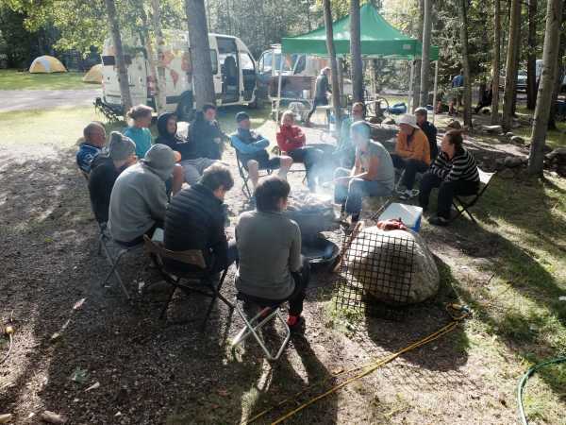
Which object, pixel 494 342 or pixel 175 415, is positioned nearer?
pixel 175 415

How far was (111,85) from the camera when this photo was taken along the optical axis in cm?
1190

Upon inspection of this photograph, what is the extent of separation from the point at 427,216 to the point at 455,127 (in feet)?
4.57

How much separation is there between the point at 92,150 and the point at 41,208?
6.11ft

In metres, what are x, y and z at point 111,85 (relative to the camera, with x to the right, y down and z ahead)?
(-4.85, -3.60, 11.90)

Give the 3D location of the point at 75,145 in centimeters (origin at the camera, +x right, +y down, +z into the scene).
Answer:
(-474, -152, 961)

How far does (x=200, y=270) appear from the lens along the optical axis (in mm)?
3287

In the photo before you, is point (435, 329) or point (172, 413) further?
point (435, 329)

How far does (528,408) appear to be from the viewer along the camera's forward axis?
2.72m

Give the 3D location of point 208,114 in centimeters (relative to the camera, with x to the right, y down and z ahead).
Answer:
(-115, -152, 654)

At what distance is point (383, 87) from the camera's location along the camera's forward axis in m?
26.3

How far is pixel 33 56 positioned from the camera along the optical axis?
1359 inches

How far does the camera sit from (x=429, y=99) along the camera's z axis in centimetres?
1852

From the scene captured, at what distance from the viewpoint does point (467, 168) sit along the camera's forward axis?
213 inches

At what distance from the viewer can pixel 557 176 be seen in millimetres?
8031

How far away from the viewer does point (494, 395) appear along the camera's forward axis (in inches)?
111

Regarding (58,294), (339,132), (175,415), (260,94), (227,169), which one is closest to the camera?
(175,415)

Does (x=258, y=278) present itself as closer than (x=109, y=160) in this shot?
Yes

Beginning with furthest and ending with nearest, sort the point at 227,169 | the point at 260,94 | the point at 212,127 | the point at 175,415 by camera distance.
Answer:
the point at 260,94
the point at 212,127
the point at 227,169
the point at 175,415

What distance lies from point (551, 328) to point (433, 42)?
15470 mm

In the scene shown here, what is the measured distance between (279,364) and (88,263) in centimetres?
251

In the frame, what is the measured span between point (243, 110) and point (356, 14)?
23.2ft

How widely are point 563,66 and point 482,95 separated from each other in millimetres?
2972
